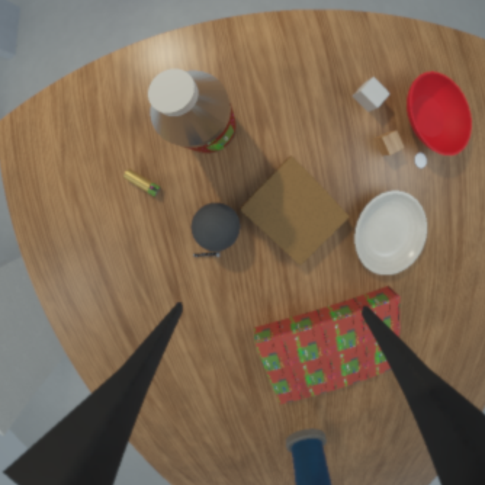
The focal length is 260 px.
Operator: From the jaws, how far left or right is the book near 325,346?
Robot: Right 3.5 in
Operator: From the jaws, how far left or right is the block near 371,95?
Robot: Right 4.9 in
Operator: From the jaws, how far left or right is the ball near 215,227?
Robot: Left 2.1 in
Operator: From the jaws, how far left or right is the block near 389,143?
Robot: Right 6.0 in
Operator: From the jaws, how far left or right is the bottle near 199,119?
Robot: Left 2.0 in
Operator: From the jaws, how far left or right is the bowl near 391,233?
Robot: Right 6.9 in
